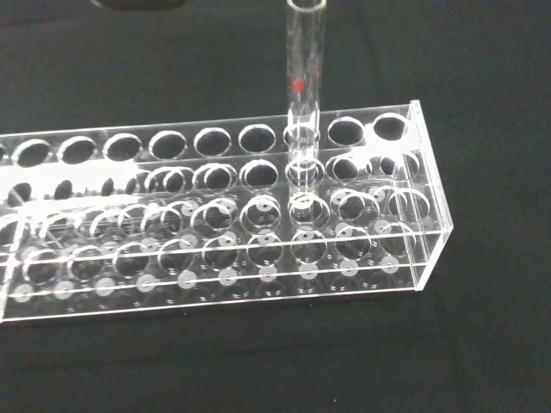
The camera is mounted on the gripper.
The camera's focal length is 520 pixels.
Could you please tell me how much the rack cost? Sorry, the photo can't show its price.
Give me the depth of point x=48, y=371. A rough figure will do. about 29 cm
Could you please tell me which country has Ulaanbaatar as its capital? Mongolia
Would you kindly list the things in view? A clear rack, a transparent tube, a dark surface
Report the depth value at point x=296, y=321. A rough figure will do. about 30 cm
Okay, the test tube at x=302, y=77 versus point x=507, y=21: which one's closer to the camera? the test tube at x=302, y=77
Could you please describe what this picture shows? A clear plastic rack with rows of round holes sits on a dark surface, with a single transparent tube bearing a red mark standing in it.
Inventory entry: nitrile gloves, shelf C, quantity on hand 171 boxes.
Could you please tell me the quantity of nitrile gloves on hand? 171 boxes
